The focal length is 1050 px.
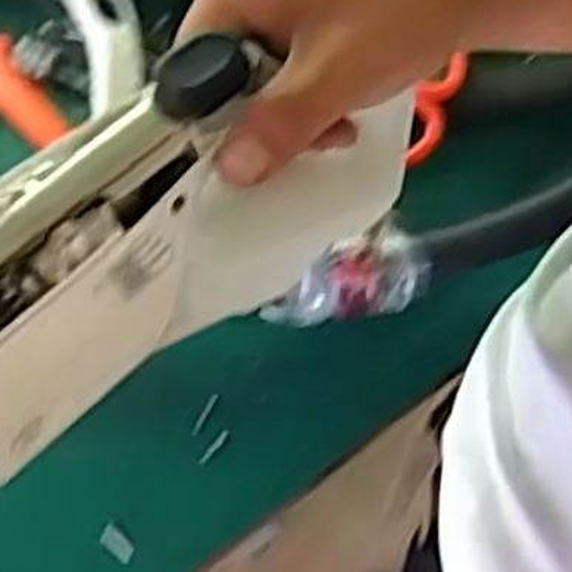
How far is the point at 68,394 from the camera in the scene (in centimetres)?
34.2

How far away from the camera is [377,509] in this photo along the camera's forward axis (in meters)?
1.40

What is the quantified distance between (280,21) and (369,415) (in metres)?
0.36

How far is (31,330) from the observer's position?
33.0 centimetres

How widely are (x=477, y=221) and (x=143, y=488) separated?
10.15 inches

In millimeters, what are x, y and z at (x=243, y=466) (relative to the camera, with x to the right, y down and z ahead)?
(-25, 112, 666)

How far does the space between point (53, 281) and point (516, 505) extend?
0.23 meters

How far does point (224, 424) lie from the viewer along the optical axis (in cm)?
66.1

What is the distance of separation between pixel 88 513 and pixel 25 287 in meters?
0.34

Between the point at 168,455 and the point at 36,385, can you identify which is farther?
the point at 168,455

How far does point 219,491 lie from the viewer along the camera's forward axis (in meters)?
0.67

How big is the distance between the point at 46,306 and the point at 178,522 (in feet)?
1.17

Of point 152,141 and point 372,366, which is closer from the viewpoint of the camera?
point 152,141

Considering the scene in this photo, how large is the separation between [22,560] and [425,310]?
0.28m

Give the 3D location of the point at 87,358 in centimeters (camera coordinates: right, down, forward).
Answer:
(-6.2, 2.2, 34.3)

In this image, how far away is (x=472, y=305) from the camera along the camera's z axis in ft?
2.12

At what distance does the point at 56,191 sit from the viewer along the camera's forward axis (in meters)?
0.34

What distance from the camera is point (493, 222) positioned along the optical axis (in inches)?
24.45

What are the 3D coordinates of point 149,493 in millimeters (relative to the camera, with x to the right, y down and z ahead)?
(-81, 125, 655)

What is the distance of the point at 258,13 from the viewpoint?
363 mm
